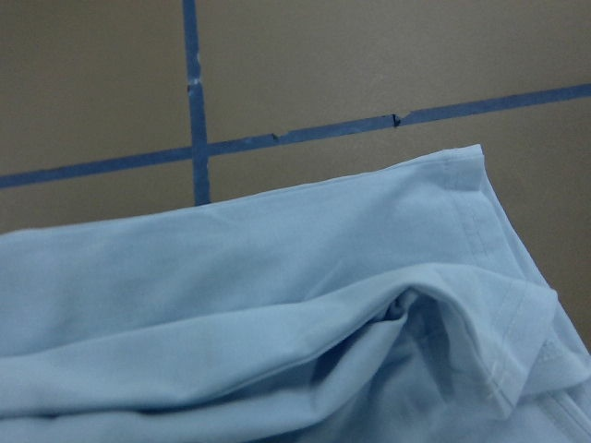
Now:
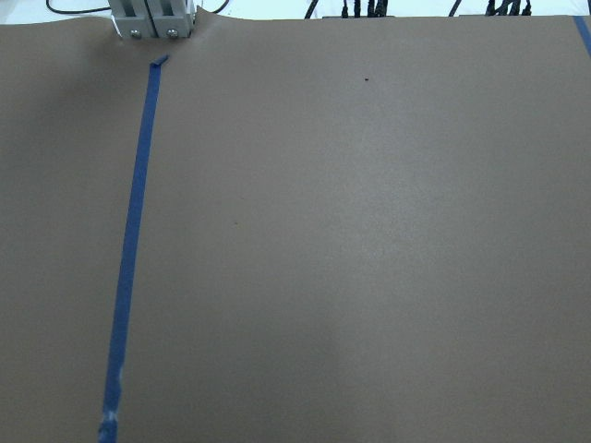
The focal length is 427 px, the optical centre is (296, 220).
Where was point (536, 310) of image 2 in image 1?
out of view
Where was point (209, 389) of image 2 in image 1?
[275, 57]
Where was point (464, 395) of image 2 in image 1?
[495, 35]
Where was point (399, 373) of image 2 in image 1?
[437, 29]
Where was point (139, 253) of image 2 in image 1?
out of view
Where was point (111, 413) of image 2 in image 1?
[195, 80]
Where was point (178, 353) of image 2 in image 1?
[244, 39]
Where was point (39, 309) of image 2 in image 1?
[120, 30]
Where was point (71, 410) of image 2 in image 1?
[162, 82]
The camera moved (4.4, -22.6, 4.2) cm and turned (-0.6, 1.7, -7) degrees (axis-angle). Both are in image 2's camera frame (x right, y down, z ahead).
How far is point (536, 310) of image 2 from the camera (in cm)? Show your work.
In image 1: out of view, so can't triangulate
Depth ≈ 28.9 cm
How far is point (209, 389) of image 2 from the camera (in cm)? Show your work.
In image 1: (275, 57)
Lens distortion: small
Without the rotation = (275, 57) rotated by (0.6, -1.7, 7) degrees = (283, 50)
Parallax in y = 50 − 389 = -339 px
Pixels from centre = 50 − 220 = -170 px
Depth = (focal length × move down − pixels from centre × move ahead) / parallax = (427 × (-22.6) − (-170) × 4.2) / (-339) = (-9650.2 − (-714)) / (-339) = -8936.2 / (-339) = 26.4 cm
